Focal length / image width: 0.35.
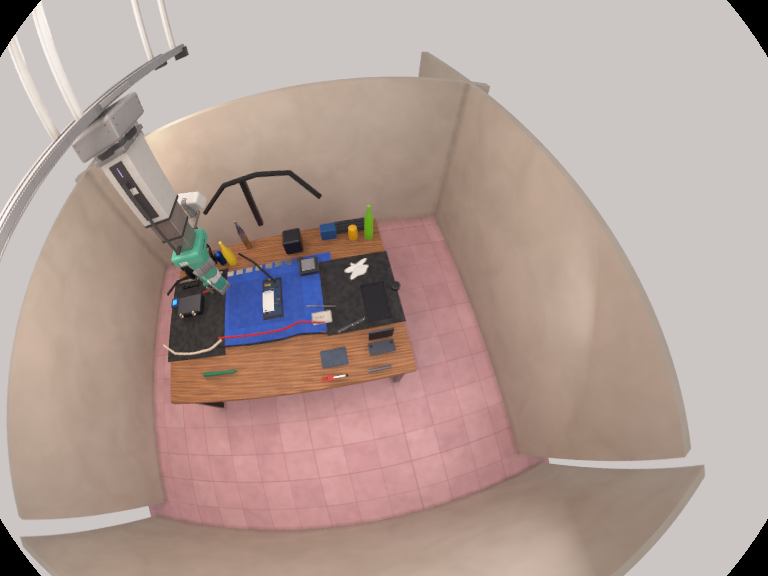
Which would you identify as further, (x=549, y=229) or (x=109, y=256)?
(x=109, y=256)

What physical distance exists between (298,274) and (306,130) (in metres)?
1.24

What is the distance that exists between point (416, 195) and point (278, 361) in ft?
7.60

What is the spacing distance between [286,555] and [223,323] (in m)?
1.83

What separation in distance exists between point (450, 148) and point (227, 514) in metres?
4.30

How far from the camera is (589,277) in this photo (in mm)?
1187

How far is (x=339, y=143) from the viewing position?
2175 mm

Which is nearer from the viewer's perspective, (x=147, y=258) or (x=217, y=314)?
(x=217, y=314)

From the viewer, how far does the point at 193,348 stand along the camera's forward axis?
1.69 meters

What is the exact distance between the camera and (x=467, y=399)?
2.34 metres

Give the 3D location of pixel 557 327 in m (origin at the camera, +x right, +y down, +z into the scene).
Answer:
(1.141, 0.260, 1.512)

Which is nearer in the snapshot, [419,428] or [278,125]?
[278,125]

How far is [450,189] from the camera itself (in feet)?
8.99

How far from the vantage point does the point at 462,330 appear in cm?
267.0

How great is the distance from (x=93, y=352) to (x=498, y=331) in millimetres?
3775

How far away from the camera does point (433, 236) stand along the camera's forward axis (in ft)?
10.58

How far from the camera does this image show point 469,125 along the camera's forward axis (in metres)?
2.02

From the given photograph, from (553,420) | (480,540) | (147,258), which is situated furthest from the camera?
(147,258)

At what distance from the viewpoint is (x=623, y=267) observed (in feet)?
3.09

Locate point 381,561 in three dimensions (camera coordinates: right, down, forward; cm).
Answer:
(-1.5, 167.4, 104.5)

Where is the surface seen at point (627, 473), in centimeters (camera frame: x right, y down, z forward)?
(158.2, 120.5, 93.0)

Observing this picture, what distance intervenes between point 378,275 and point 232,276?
3.982ft

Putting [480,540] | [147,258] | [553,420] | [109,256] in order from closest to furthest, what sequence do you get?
1. [480,540]
2. [553,420]
3. [109,256]
4. [147,258]
